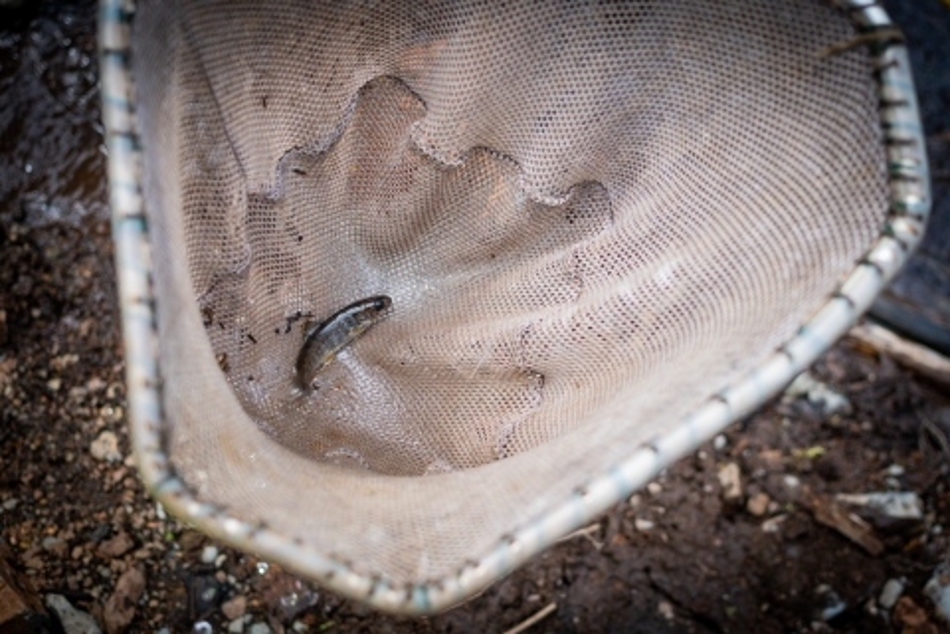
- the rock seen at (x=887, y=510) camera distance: 65.1 centimetres
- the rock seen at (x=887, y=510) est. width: 2.3 centimetres
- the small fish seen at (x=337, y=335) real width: 1.5 centimetres
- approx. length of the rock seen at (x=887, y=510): 5.1 centimetres
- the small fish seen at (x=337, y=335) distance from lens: 52.0 centimetres
